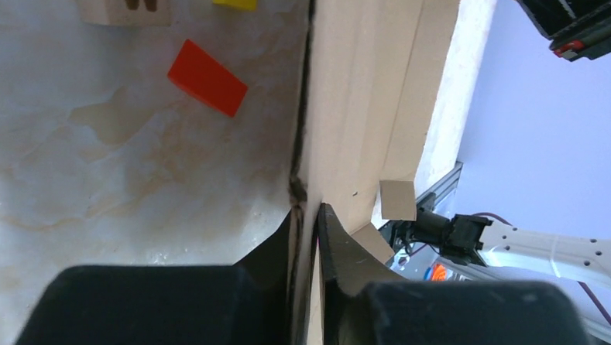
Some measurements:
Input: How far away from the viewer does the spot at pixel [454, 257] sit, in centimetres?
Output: The spot at pixel [454, 257] sits about 59.1 cm away.
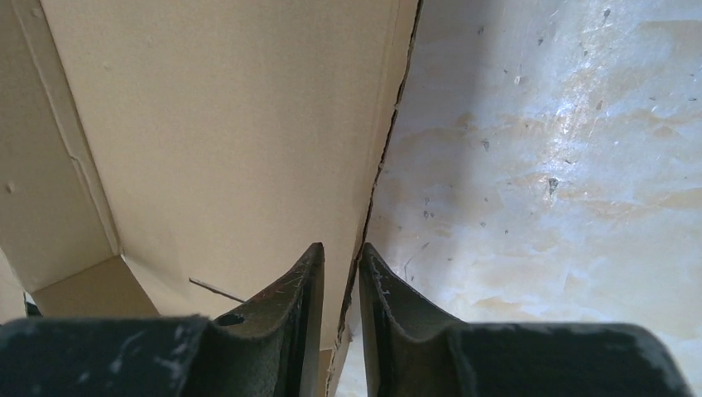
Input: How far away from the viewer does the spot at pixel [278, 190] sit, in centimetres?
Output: The spot at pixel [278, 190] sits about 18.3 cm away.
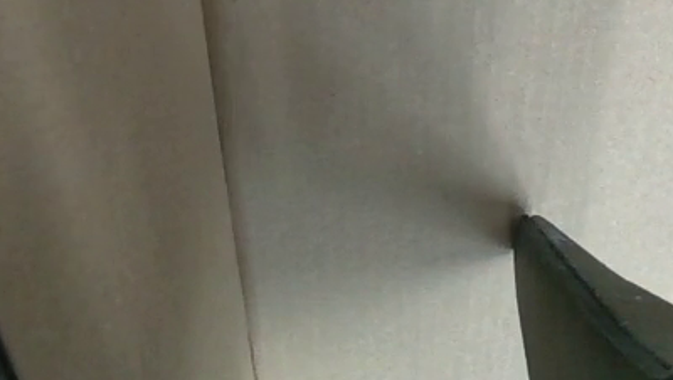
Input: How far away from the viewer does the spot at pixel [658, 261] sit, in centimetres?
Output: The spot at pixel [658, 261] sits about 16.0 cm away.
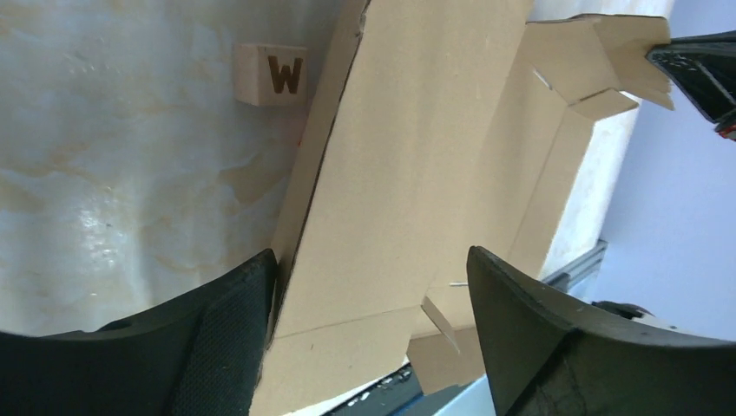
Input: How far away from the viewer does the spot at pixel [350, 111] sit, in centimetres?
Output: The spot at pixel [350, 111] sits about 15.9 cm away.
